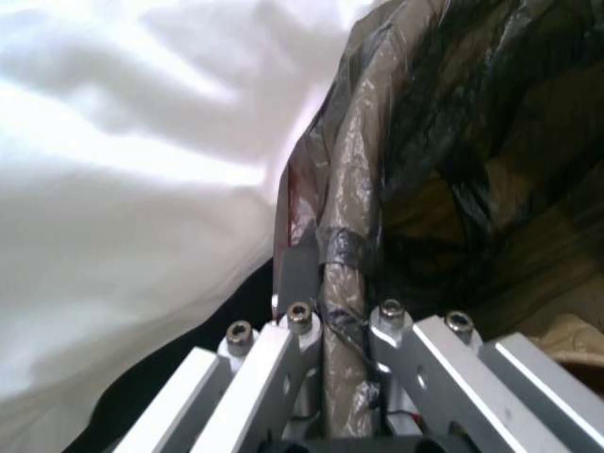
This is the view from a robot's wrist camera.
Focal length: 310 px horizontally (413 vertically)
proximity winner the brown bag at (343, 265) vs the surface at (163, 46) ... The brown bag at (343, 265).
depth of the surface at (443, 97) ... 15.5 cm.
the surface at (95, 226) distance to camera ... 19.9 cm.
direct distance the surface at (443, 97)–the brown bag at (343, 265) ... 9.6 cm.
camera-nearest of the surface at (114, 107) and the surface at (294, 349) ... The surface at (294, 349).
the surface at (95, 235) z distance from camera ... 20.1 cm.
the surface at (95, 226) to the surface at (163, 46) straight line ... 9.9 cm.
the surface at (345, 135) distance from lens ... 11.8 cm.
